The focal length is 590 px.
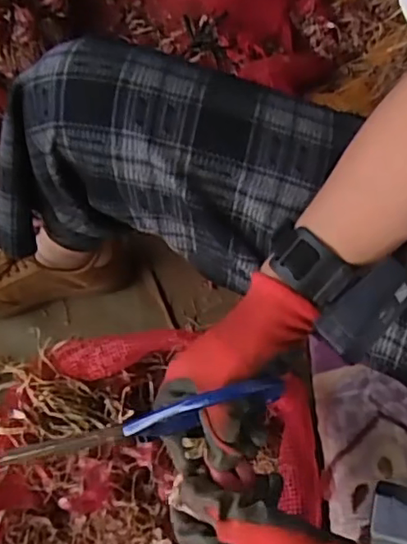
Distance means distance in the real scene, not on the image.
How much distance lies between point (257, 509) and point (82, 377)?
0.22 metres

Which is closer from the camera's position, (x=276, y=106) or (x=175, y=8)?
(x=276, y=106)

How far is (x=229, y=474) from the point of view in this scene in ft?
1.36

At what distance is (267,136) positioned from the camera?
16.57 inches

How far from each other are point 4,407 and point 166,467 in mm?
155

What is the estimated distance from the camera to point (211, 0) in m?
1.13

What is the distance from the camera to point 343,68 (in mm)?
969

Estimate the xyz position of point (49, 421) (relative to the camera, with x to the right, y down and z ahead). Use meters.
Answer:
(-0.136, 0.132, 0.541)

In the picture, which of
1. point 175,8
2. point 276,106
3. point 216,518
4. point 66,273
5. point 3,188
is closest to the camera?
point 216,518

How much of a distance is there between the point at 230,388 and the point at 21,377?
0.24m

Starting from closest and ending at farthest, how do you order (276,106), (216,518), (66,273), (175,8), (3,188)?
(216,518) < (276,106) < (3,188) < (66,273) < (175,8)

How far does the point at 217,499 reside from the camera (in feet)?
1.28

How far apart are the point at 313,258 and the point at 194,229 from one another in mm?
118

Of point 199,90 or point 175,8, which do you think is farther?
point 175,8

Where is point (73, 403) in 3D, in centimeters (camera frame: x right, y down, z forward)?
(-11.7, 11.8, 54.8)

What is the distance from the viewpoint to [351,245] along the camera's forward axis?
0.39 meters

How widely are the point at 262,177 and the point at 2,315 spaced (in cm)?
56.3

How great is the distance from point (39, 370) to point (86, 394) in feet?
0.15

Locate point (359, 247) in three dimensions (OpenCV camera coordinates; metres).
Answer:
(0.107, -0.017, 0.394)

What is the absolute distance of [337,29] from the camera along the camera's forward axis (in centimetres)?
100.6

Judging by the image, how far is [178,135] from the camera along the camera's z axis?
1.371 ft

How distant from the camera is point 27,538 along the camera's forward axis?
0.51 meters
